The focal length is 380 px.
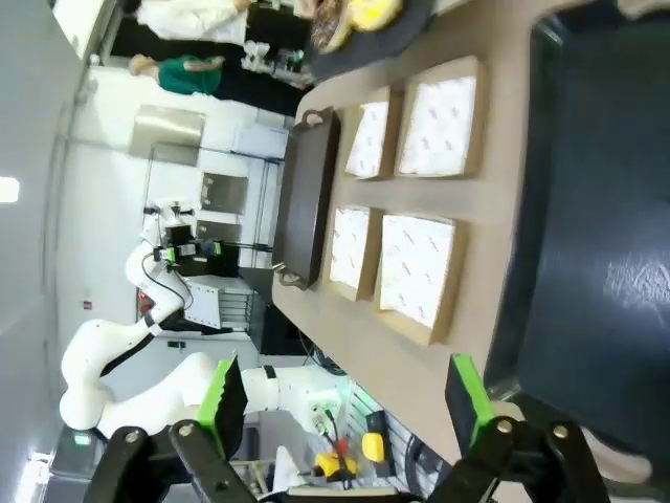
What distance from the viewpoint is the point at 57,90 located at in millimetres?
2697

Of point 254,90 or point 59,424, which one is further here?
point 59,424

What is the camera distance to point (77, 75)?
10.215ft

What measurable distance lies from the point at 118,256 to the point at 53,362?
4.995ft

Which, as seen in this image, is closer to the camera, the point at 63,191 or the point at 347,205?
the point at 347,205

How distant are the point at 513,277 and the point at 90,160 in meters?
4.31

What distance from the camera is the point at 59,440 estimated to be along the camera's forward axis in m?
2.99

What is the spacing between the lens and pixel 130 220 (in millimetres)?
3644

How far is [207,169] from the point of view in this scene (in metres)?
3.87

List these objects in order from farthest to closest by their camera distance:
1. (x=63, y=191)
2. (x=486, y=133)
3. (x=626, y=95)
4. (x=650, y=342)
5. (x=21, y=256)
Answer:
(x=63, y=191) → (x=21, y=256) → (x=486, y=133) → (x=626, y=95) → (x=650, y=342)

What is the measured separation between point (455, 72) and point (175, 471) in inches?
19.07

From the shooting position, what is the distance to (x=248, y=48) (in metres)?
2.38

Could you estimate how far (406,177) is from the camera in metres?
0.53

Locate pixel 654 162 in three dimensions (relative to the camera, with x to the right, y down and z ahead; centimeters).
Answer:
(24.3, -7.4, 20.9)

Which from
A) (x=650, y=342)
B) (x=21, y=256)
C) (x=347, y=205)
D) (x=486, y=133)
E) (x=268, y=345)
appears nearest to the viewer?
(x=650, y=342)

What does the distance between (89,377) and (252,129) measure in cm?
362.9

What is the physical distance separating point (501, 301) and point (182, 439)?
0.30 m

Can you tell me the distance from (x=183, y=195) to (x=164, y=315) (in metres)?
3.30

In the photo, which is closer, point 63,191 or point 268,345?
point 268,345

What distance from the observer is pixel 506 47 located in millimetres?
358

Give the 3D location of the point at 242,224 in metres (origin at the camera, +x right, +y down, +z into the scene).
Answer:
(-1.032, -0.397, 4.112)

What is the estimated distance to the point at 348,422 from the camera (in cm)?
85.9

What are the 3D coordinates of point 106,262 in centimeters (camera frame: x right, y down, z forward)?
(-248.1, 1.9, 360.5)
